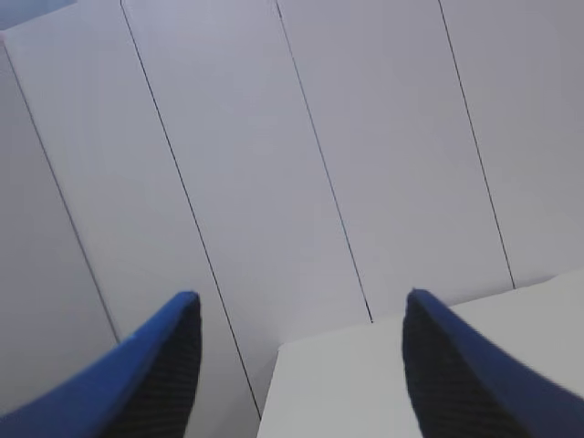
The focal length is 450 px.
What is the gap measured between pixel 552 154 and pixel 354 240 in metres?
0.56

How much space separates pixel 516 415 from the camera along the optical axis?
6.5cm

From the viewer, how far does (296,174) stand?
124.1cm

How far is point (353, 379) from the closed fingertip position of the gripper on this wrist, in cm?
98.3

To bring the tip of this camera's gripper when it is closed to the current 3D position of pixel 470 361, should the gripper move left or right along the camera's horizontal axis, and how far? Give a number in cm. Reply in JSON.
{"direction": "right", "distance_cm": 3.0}

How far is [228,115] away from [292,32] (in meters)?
0.28

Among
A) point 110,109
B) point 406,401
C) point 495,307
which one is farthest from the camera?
point 110,109

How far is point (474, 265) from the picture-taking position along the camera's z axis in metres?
1.25

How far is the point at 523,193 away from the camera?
1203 mm

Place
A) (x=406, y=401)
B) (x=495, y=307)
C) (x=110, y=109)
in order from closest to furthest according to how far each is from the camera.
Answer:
(x=406, y=401) < (x=495, y=307) < (x=110, y=109)

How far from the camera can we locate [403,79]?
117.8 cm

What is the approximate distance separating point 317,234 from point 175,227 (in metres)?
0.41

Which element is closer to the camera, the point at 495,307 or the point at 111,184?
the point at 495,307

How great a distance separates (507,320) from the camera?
1.07m

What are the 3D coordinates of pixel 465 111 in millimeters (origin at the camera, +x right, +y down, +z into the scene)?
(452, -243, 1180)

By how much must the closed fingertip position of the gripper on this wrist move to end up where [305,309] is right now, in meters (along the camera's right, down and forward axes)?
(0.034, 0.274, 1.188)

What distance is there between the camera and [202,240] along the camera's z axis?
1.30 meters

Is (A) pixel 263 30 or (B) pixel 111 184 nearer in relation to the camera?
(A) pixel 263 30

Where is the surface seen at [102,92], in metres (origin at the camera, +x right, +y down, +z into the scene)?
(-0.527, -0.311, 1.253)

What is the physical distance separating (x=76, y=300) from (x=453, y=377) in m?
1.43

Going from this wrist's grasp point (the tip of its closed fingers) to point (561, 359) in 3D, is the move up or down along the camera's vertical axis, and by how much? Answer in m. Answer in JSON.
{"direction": "down", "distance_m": 0.263}

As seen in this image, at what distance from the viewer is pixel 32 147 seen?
126.7 cm

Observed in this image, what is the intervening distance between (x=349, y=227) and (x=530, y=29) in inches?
26.69

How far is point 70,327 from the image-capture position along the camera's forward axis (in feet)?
4.39

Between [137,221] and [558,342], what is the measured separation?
42.85 inches

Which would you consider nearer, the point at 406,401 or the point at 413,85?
the point at 406,401

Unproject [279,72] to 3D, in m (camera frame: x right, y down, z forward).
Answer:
(-0.035, -0.354, 1.202)
